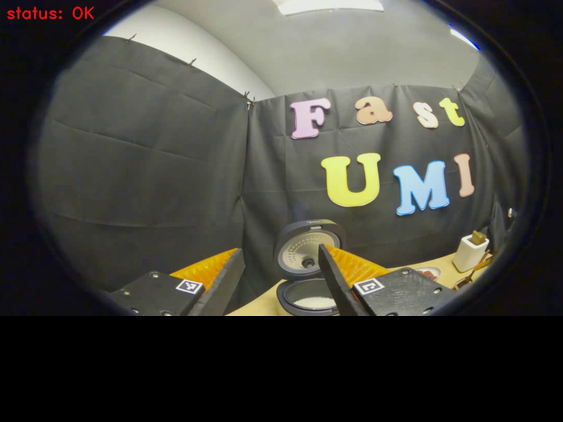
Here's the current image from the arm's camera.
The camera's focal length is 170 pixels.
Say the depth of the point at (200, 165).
34.9 inches
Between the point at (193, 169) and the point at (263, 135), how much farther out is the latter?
16.7 inches
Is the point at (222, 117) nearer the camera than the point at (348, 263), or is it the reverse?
the point at (348, 263)
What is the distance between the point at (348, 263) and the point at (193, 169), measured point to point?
36.1 inches
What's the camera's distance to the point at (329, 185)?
35.8 inches
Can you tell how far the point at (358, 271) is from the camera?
3.5 inches
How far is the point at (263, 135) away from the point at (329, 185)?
26.1 inches
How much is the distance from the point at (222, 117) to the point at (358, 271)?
49.5 inches
